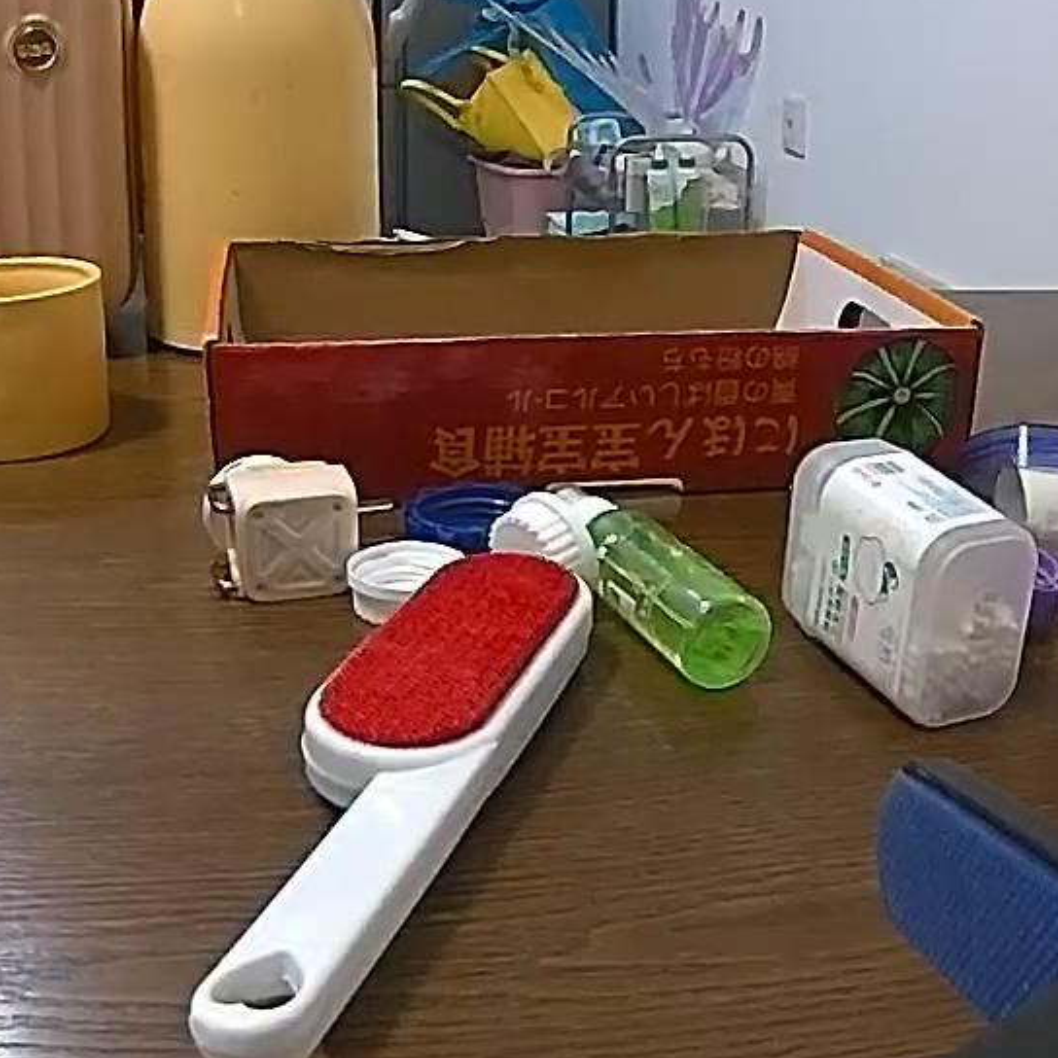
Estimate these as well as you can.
Question: If the yellow mug were spun around to face directly toward the beige cube located at (286,533), which side of the picture would it be facing, right or left?
Answer: Right.

Question: Which word wrongly describes where the beige cube located at (286,533) is relative to the yellow mug, left or right?
Answer: Left.

